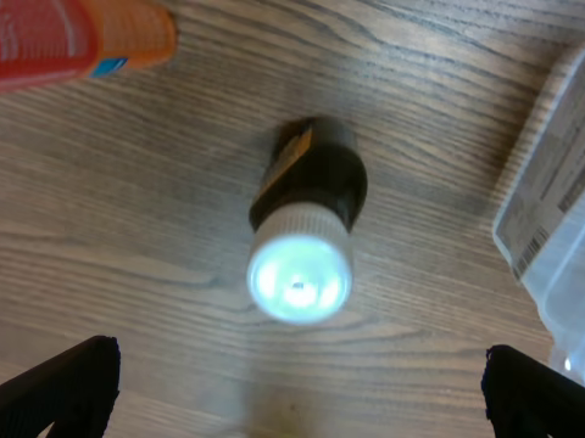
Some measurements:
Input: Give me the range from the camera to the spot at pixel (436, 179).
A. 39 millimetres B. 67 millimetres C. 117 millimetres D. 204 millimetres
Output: D
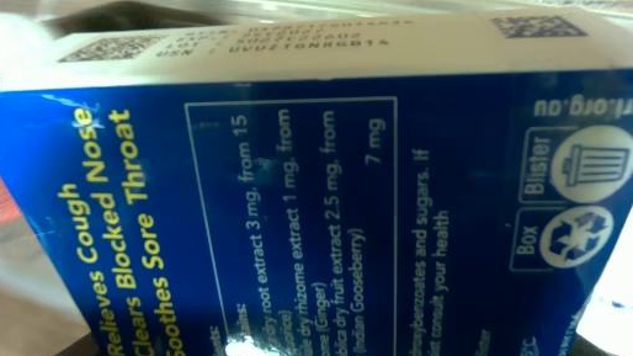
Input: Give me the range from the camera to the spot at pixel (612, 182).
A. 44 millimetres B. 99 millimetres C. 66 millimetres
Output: A
